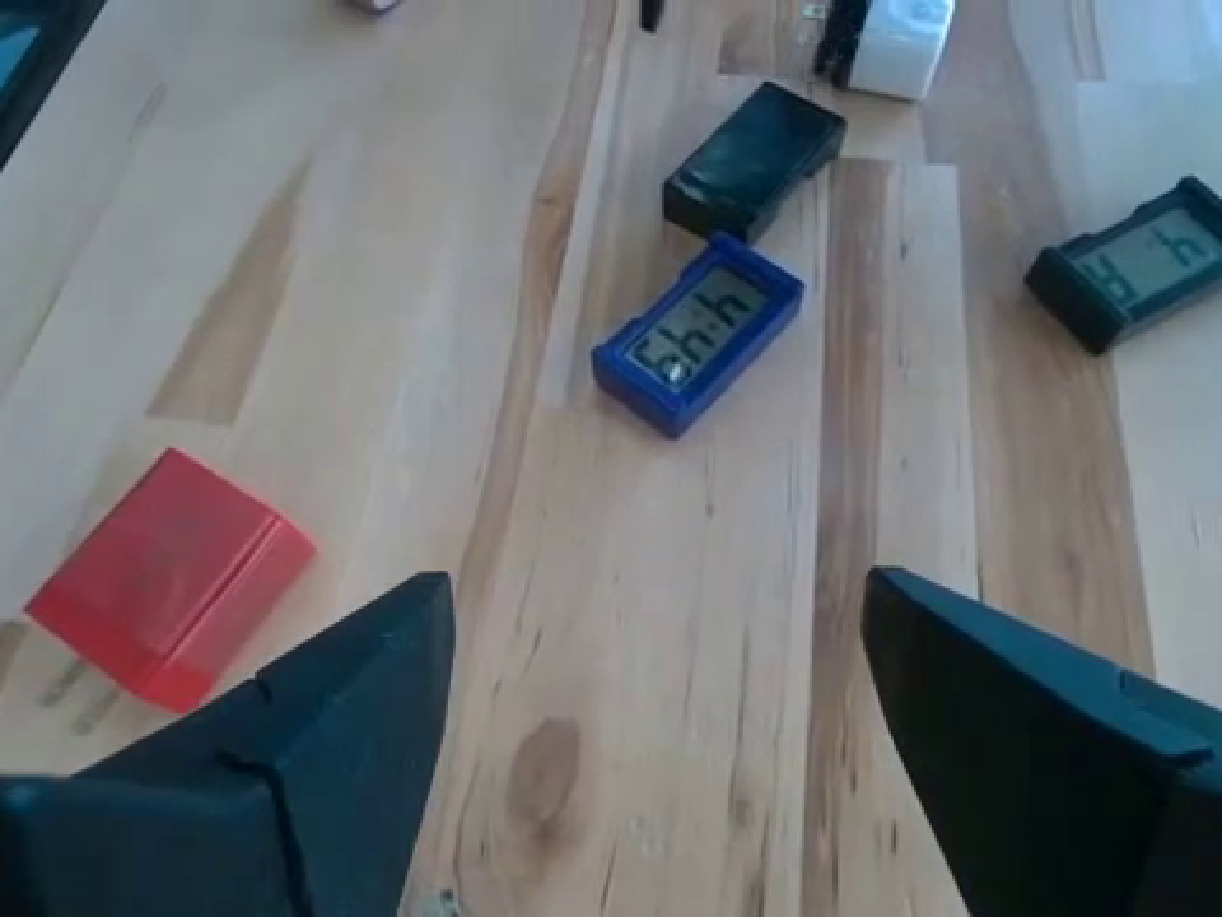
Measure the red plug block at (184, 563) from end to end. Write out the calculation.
Physical size ≈ 5.5 cm
Edge pixels: (101, 670), (242, 490)
Size in the image = √((242 − 101)² + (670 − 490)²) = 229 px
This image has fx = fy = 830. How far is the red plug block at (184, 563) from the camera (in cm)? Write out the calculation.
Distance = focal length × physical size / size in the image = 830 × 5.5 / 229 = 19.9 cm
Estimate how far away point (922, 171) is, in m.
0.291
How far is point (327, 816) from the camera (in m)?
0.067
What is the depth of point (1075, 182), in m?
0.285
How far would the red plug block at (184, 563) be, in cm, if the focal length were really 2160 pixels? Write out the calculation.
Distance = focal length × physical size / size in the image = 2160 × 5.5 / 229 = 51.9 cm
